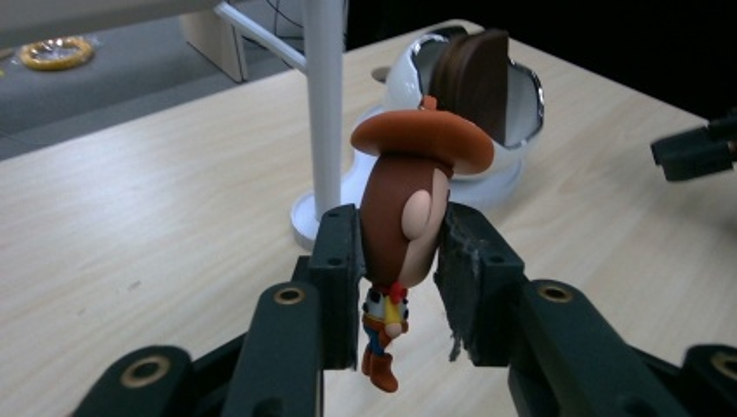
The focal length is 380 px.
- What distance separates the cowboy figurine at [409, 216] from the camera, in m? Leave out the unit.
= 0.091
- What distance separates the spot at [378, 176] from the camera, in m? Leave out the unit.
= 0.100
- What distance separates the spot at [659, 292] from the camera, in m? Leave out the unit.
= 0.284
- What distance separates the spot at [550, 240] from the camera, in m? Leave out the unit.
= 0.313
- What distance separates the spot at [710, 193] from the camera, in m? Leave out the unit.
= 0.367
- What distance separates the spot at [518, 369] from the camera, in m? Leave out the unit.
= 0.072
